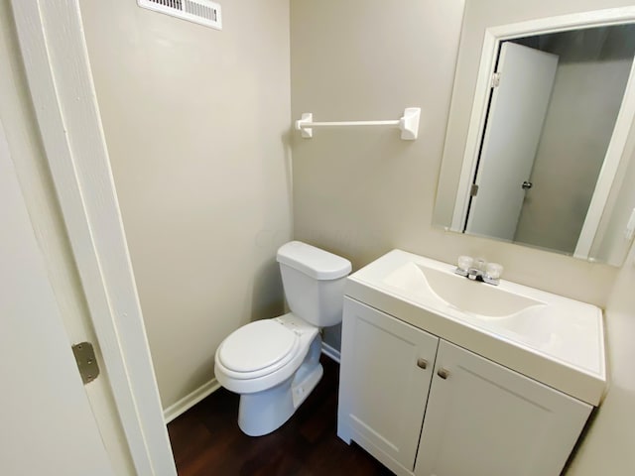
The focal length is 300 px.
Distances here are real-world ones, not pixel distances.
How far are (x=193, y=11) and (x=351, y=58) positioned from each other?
0.70 metres

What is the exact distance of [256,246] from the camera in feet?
5.77

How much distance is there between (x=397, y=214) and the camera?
1438mm

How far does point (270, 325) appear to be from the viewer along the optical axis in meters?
1.56

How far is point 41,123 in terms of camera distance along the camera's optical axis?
39cm

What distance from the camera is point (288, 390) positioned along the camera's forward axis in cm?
153

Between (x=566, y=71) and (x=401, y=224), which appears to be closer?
(x=566, y=71)

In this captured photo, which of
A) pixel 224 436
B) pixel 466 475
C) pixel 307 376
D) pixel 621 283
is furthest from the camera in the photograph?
pixel 307 376

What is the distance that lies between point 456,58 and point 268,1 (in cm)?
97

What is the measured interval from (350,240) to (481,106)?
2.83 feet

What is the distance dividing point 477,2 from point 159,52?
120 centimetres

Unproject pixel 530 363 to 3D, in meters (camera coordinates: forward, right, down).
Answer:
(0.81, 0.58, 0.34)

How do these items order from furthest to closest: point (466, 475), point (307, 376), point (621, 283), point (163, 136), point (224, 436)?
1. point (307, 376)
2. point (224, 436)
3. point (163, 136)
4. point (466, 475)
5. point (621, 283)

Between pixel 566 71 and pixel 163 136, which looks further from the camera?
pixel 163 136

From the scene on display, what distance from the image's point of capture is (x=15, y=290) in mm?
378

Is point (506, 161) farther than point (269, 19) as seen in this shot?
No

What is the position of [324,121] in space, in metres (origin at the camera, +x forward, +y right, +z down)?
(1.58, 0.04, -0.62)

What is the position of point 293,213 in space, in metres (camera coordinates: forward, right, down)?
(1.92, -0.16, -0.16)

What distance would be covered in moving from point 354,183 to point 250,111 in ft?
2.15

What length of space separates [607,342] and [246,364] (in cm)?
125

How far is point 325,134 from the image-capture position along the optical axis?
1.59 m

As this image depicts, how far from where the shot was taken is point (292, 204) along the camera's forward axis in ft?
6.22

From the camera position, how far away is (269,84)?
1578 millimetres
